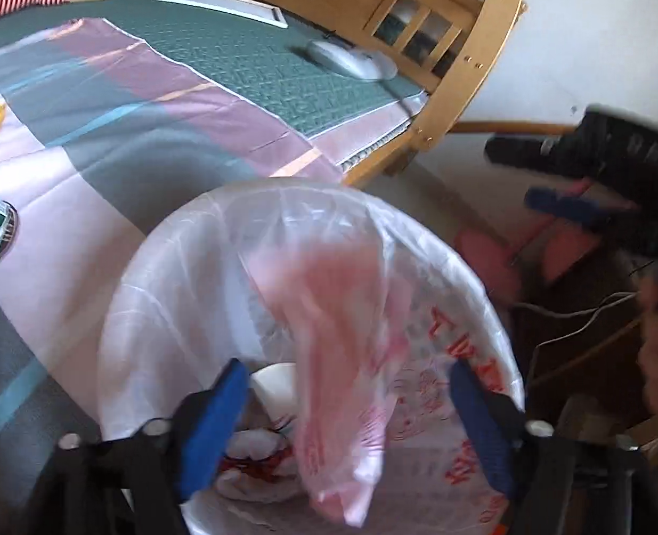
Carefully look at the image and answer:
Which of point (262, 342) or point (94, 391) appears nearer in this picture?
point (94, 391)

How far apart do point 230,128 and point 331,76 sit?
456 mm

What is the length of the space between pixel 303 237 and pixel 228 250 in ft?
0.213

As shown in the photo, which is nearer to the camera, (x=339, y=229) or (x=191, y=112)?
(x=339, y=229)

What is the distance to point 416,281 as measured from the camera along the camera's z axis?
273 millimetres

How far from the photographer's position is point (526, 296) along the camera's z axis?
1.196 metres

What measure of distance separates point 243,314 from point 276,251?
0.205 feet

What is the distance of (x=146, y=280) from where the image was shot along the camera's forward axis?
139 millimetres

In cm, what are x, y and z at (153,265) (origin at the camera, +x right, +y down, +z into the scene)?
(-8.6, -0.2, 14.4)

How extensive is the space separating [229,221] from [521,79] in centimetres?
129.5

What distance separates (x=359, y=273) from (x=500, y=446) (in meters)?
0.213

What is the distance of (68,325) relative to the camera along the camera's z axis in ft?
0.535

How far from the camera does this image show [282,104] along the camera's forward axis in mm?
483

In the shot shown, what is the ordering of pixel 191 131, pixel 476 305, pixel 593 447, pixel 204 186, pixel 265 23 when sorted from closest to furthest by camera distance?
pixel 593 447 → pixel 476 305 → pixel 204 186 → pixel 191 131 → pixel 265 23

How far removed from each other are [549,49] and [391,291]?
125.2 cm

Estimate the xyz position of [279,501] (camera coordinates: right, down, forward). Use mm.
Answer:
(-51, 222, 251)

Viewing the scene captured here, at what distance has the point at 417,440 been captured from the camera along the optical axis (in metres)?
0.250

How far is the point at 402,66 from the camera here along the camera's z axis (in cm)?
107.7

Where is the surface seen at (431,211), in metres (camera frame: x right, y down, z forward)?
(0.423, -0.234, 1.303)

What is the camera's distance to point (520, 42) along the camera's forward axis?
33.56 inches

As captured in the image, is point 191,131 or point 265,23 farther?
point 265,23

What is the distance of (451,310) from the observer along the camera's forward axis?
0.873ft

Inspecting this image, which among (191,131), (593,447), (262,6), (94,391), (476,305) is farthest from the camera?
(262,6)
